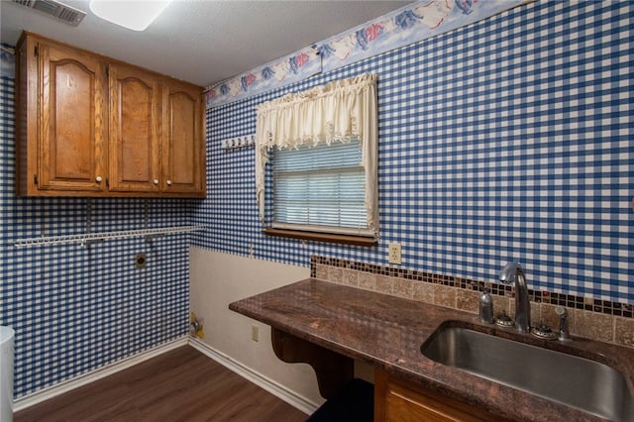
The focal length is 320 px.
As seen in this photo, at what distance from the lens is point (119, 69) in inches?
86.1

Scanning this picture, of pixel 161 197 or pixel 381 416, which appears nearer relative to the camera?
pixel 381 416

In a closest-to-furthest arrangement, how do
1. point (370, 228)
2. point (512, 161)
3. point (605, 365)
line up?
1. point (605, 365)
2. point (512, 161)
3. point (370, 228)

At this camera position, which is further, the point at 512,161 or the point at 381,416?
the point at 512,161

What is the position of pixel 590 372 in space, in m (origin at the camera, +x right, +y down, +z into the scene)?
(0.93, 0.55, 1.07)

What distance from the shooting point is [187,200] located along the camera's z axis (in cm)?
292

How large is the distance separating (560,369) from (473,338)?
0.29 m

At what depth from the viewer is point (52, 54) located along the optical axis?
1891 millimetres

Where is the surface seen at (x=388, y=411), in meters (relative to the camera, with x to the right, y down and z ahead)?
(0.24, 0.68, 1.08)

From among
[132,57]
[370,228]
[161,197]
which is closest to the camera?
[370,228]

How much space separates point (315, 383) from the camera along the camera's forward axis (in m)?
1.99

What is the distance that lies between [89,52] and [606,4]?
269 cm

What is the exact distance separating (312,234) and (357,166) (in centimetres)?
52

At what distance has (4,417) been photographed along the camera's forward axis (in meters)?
1.65

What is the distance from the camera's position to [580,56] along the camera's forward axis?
3.86ft

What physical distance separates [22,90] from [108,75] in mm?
471

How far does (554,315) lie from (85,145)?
2.67 metres

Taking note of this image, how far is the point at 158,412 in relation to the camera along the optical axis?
2023mm

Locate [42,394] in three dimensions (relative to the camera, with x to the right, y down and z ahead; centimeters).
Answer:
(-184, 123, 212)

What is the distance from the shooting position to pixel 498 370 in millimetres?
1253

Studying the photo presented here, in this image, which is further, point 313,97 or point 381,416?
point 313,97

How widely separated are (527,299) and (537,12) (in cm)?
113

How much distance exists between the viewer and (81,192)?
2039 millimetres
